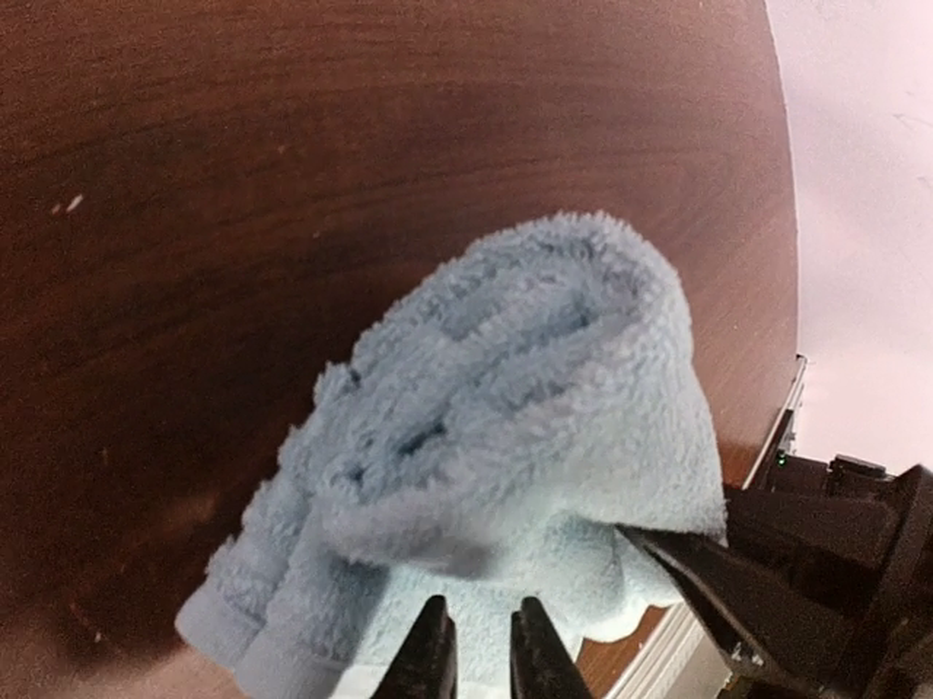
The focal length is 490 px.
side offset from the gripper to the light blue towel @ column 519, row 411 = right 0.005m
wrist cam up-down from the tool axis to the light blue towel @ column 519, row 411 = up 0.049m
